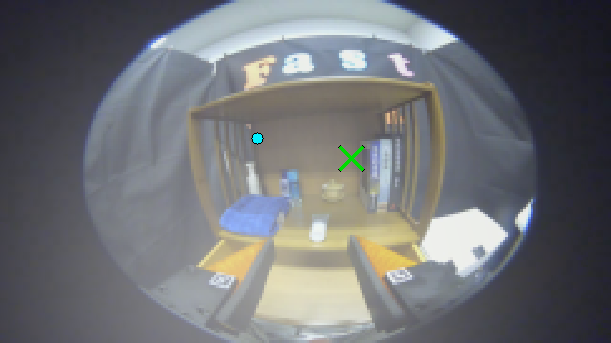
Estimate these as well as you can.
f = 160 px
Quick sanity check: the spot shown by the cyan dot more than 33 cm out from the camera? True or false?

true

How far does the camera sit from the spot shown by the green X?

~59.6 cm

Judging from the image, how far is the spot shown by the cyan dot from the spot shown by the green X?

~40.4 cm

